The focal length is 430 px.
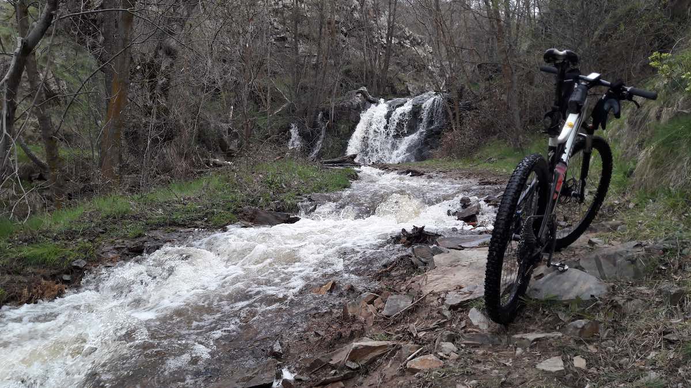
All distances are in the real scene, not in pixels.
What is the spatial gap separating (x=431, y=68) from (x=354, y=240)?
21.0 metres

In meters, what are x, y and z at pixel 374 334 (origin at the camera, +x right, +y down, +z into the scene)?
(0.21, 1.03, 3.17)

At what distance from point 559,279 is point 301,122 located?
20.6m

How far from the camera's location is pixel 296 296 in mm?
4500

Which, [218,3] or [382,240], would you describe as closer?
[382,240]

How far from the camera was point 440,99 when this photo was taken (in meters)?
20.2

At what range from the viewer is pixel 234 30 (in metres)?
12.6

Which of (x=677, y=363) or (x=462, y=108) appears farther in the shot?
(x=462, y=108)

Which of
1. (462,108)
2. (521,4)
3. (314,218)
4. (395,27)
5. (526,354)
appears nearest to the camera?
(526,354)

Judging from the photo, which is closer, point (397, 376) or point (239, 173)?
point (397, 376)

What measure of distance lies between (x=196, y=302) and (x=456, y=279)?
9.08ft

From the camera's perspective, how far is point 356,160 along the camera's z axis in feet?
67.7

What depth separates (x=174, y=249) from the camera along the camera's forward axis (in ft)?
20.5

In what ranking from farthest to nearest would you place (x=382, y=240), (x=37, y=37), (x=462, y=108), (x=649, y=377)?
(x=462, y=108) → (x=382, y=240) → (x=37, y=37) → (x=649, y=377)

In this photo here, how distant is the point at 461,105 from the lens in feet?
63.3

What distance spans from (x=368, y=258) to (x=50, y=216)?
6094mm

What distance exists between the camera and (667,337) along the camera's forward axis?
7.46ft

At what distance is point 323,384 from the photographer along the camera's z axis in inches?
109

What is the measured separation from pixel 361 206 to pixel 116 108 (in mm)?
5964

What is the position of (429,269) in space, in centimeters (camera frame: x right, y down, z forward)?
(81, 73, 417)

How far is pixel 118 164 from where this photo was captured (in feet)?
33.0

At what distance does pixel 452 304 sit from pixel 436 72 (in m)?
23.7

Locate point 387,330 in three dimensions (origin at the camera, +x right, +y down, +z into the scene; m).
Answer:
(0.31, 1.01, 3.20)
